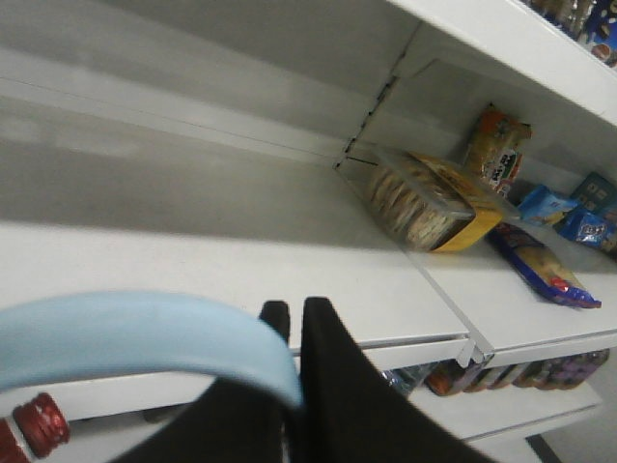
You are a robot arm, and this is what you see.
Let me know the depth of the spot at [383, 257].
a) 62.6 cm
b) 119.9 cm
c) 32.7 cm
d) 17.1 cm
a
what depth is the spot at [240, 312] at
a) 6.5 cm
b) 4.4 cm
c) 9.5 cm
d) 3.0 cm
c
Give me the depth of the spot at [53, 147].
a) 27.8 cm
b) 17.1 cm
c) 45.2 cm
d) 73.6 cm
c
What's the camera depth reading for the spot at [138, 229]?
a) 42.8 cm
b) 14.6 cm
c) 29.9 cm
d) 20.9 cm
a
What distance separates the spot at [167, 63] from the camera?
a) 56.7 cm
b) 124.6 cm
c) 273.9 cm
a
